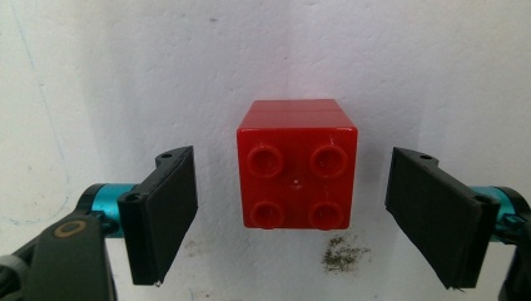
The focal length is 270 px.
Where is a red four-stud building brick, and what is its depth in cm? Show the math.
Position in the image: (296, 166)
Edges: (239, 164), (355, 164)
Size in the image = 355 - 239 = 116 px
Physical size ~ 3.0 cm
Distance from the camera = focal length * physical size / size in the image = 270 * 3.0 / 116 = 7.0 cm
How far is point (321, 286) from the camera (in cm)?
14.0
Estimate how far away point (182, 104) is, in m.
0.110
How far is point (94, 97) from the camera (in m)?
0.112
